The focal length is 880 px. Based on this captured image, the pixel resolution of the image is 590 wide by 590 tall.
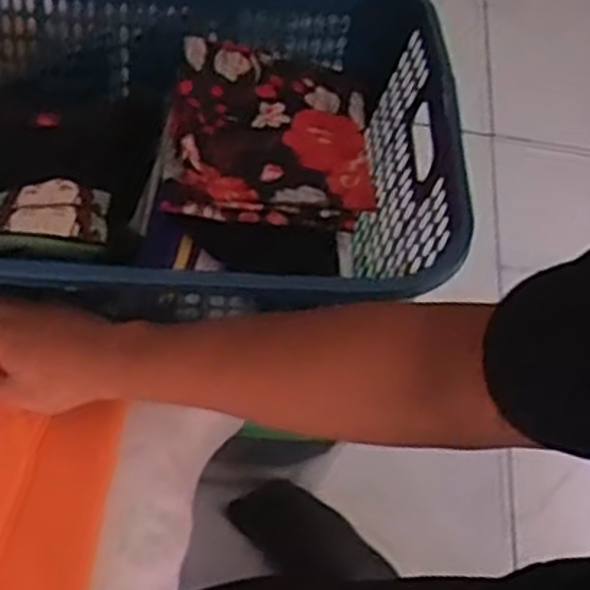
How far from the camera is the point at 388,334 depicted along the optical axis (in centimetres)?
54.7

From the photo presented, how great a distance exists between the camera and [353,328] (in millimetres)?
558

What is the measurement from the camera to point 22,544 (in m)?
0.596

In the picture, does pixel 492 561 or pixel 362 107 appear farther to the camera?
pixel 492 561

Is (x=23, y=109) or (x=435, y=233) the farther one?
(x=23, y=109)

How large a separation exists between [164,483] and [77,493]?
0.073 meters

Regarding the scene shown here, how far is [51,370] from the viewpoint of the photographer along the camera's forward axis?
0.630 metres

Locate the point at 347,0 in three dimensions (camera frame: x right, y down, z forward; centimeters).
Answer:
(5.6, -31.2, 91.9)

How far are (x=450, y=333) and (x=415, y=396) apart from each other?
4.3 centimetres

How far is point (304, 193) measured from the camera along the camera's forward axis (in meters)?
0.873

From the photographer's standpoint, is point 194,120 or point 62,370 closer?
point 62,370

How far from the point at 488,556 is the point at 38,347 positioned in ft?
2.528

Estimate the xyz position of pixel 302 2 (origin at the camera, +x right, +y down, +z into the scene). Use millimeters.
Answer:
(9, -316, 932)

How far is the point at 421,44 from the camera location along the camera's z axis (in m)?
0.899

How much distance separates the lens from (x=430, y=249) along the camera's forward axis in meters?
0.781

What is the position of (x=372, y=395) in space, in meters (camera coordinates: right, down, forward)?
(0.046, 0.060, 0.551)

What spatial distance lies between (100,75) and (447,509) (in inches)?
28.06

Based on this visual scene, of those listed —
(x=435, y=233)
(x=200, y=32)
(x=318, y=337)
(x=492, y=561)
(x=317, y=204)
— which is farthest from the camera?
(x=492, y=561)

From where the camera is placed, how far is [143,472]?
25.97 inches

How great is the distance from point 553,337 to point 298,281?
28.4cm

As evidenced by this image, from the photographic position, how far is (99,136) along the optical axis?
102.6 centimetres

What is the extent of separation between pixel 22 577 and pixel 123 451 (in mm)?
110

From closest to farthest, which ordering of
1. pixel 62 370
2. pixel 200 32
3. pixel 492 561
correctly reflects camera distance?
pixel 62 370 → pixel 200 32 → pixel 492 561
